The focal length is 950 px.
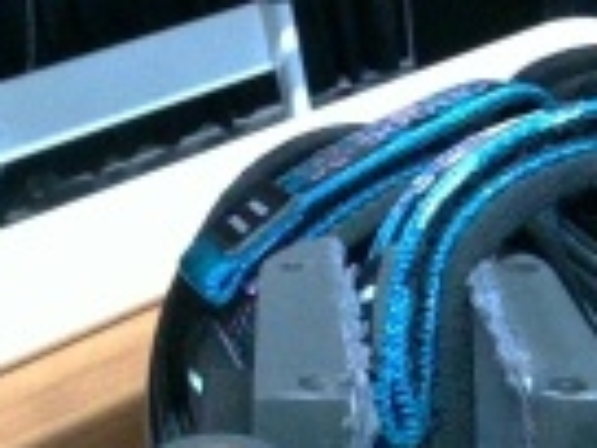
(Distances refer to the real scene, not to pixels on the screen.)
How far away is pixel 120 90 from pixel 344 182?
1892mm

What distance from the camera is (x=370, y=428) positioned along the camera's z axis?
8.6 cm

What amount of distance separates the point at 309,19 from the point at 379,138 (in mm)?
2313

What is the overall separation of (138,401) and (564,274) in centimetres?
20.3

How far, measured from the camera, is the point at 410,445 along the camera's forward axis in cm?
9.2

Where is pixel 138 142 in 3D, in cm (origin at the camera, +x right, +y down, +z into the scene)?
(-38.0, -19.2, 228.3)

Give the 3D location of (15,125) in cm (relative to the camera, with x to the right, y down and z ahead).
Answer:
(-55.7, -19.4, 188.9)

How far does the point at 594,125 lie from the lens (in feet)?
0.394

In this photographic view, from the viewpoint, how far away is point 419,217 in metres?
0.106

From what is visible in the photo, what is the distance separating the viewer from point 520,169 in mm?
110

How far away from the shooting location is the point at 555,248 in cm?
11.4

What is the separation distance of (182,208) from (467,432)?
363 millimetres

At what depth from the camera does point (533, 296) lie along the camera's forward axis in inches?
3.66

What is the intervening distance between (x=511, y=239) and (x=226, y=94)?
2.189 meters

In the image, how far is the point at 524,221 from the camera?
0.359 ft

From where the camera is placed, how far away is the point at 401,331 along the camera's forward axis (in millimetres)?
97

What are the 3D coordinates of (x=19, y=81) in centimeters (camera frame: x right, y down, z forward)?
(-53.7, -27.5, 185.1)
